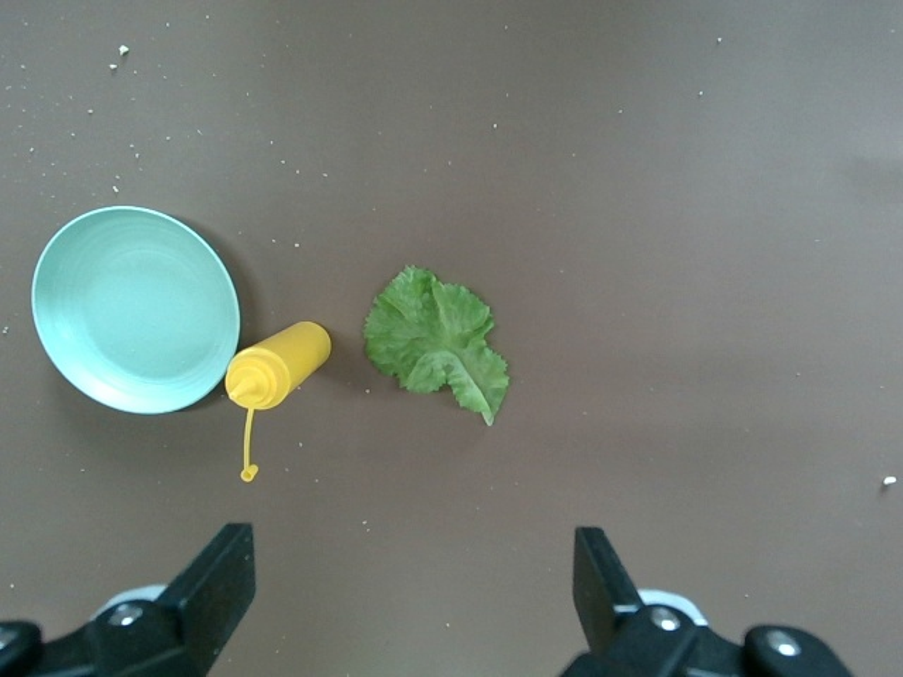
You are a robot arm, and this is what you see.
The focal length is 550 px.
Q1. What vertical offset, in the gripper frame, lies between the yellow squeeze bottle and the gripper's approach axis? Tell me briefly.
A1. That's 14 millimetres up, gripper frame.

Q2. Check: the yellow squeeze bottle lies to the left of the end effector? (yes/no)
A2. yes

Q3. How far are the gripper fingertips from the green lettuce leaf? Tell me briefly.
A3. It measures 370 millimetres.

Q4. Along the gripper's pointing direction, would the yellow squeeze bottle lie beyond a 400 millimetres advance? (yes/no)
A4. no

